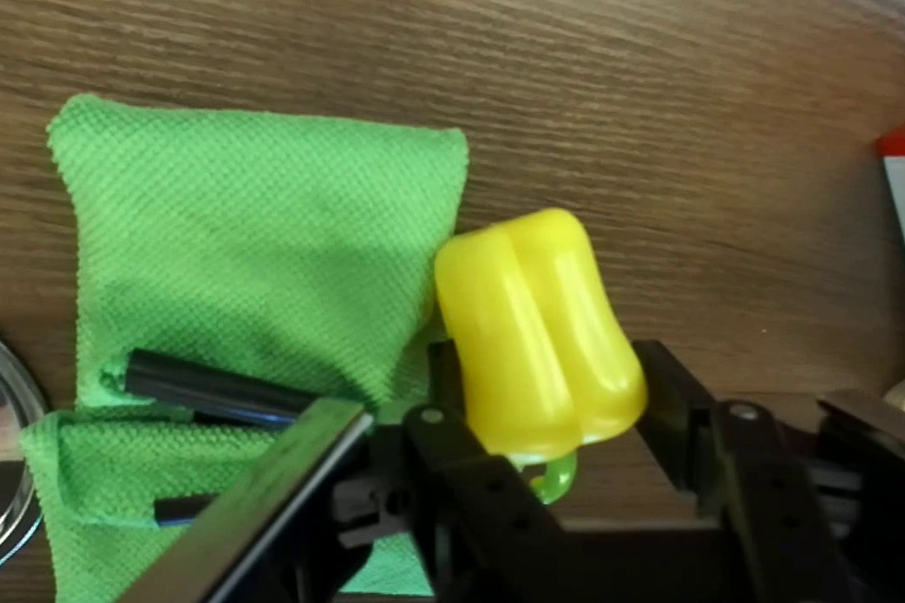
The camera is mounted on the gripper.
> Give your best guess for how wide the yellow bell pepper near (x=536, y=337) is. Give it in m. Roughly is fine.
0.04 meters
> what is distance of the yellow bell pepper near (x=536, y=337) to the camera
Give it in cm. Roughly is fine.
15 centimeters
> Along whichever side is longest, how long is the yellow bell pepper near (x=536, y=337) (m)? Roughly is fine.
0.06 meters
